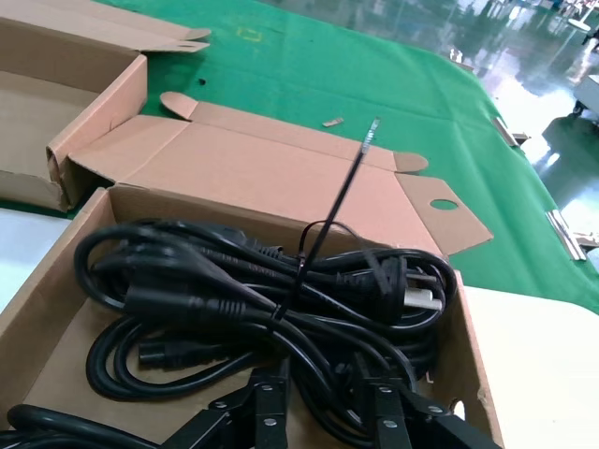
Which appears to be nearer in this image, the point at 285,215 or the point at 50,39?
the point at 285,215

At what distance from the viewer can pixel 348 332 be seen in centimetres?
20.2

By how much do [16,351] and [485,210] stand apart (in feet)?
1.418

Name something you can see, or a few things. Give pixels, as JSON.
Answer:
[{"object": "black cables", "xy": [271, 299]}]

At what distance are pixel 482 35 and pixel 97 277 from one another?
479.2 centimetres

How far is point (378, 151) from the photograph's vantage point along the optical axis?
0.443 meters

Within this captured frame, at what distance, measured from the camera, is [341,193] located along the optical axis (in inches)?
11.96

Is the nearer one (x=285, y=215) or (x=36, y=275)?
(x=36, y=275)

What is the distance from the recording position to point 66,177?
10.21 inches

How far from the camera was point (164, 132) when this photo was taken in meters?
0.344

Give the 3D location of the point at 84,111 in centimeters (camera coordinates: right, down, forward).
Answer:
(-16.4, -8.7, 27.4)

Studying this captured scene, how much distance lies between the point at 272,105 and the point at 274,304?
1.054ft

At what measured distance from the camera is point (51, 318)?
199 mm

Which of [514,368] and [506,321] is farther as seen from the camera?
[506,321]

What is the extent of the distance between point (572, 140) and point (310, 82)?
3021 millimetres

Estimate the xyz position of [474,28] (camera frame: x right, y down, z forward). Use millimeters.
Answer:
(1936, -2217, 4050)

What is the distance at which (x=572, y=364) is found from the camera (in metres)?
0.292

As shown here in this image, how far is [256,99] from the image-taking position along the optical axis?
0.459m
